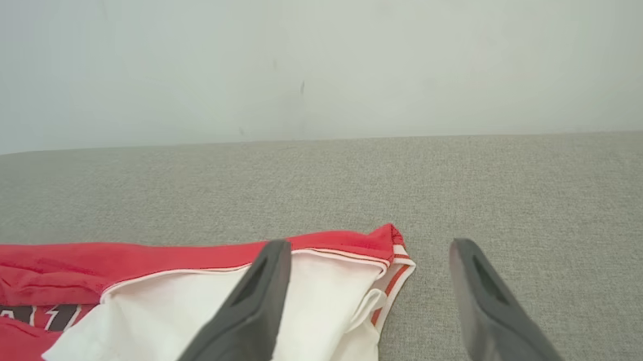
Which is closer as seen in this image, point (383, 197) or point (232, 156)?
point (383, 197)

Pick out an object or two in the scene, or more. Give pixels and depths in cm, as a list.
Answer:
- sleeve [317,323]: 18.8 cm

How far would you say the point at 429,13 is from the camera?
0.474m

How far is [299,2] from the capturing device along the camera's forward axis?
51.2cm

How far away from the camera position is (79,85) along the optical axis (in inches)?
26.57

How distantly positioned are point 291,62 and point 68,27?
32.6 cm

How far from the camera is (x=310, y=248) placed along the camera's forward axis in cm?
22.4

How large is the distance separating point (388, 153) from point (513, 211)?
0.457 ft

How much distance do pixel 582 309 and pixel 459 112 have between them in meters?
0.377

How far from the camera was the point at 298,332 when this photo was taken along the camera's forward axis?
0.184m

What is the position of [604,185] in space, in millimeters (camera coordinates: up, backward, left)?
(-3, -273, -212)

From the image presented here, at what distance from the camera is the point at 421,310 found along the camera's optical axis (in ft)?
0.689

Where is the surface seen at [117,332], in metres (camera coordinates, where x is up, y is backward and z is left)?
(-0.069, -0.189, 0.091)

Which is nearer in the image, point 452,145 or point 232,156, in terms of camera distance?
point 452,145

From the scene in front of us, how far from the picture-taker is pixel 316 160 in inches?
15.01

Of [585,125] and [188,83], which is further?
[188,83]

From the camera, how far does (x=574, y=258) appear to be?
0.220 m

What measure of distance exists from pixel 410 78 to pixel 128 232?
37.2 cm
